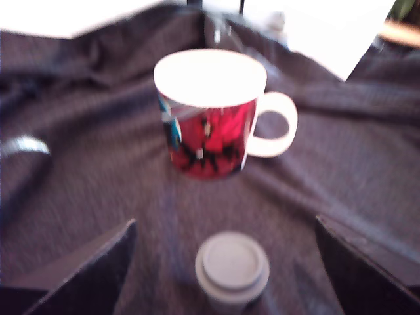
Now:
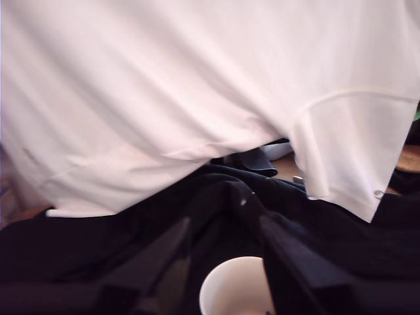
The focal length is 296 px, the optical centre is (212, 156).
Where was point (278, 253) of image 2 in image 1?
on the gripper
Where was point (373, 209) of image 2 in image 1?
[358, 53]
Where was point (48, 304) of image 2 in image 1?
on the gripper
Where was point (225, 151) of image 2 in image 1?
out of view
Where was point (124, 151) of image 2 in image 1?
out of view
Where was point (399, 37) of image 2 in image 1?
out of view
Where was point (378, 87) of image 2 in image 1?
out of view
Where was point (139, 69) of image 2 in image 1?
out of view
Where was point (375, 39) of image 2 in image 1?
out of view
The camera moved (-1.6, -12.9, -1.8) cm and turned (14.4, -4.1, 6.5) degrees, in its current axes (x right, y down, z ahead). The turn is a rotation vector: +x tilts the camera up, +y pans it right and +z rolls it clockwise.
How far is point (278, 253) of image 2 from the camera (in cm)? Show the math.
In image 1: it moves with the camera, so can't triangulate
Depth by eye: about 10.1 cm
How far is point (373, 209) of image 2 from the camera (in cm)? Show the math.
In image 1: (358, 53)
Lens distortion: small
With the camera's turn undone = (358, 53) rotated by (-14.4, 4.1, -6.5) degrees = (367, 113)
Shift in y = 113 - 209 = -96 px
Pixels from centre = 113 - 156 = -43 px
Depth = (focal length * move down - pixels from centre * move ahead) / shift = (296 * (-12.9) - (-43) * (-1.8)) / (-96) = (-3818.4 - 77.4) / (-96) = -3895.8 / (-96) = 40.6 cm
